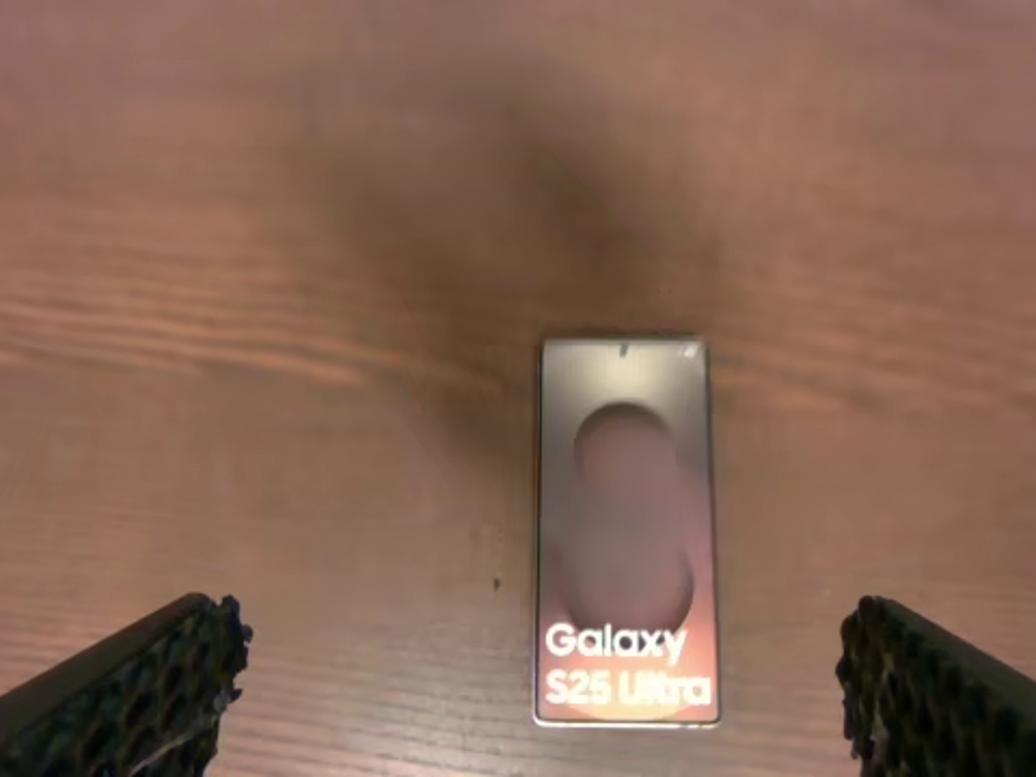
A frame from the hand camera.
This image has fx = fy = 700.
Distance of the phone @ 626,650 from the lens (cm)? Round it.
29 cm.
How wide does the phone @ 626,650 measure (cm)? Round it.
7 cm.
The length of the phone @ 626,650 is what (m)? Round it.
0.16 m.
